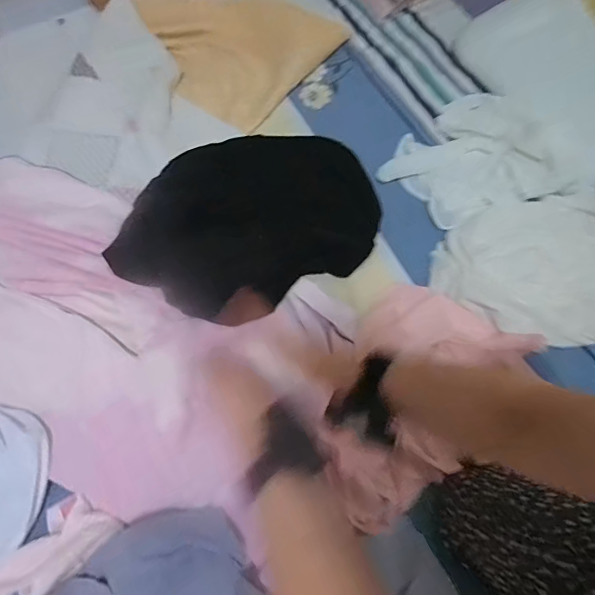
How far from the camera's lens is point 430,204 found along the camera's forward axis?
2.664 ft

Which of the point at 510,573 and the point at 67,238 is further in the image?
the point at 67,238

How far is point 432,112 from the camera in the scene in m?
0.926

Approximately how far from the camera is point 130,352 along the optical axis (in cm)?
70.0

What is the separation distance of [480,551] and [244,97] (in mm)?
976

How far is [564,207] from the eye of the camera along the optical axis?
770 millimetres

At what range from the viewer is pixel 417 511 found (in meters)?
0.694

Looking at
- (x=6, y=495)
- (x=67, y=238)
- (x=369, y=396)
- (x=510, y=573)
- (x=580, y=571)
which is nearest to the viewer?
(x=369, y=396)

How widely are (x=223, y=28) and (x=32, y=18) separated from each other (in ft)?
1.665

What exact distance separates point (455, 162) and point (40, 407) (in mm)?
864

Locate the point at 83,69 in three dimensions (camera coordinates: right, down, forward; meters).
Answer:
(-0.475, -0.516, 0.942)

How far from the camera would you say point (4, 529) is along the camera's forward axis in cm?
65.2

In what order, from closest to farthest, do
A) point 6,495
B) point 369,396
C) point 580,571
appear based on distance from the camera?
point 369,396 < point 580,571 < point 6,495

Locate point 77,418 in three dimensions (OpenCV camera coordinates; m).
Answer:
(-0.348, 0.190, 0.695)

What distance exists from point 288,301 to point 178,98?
1.860ft

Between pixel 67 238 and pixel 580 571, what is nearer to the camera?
pixel 580 571

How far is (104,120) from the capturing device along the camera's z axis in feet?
2.969

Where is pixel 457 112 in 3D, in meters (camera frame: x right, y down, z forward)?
(0.371, -0.430, 0.921)

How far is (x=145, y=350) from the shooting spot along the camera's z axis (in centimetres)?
69.9

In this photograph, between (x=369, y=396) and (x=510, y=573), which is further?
(x=510, y=573)

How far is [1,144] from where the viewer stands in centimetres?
89.4

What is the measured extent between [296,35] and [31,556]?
1.112 metres

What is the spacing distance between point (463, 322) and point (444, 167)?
31.5 centimetres
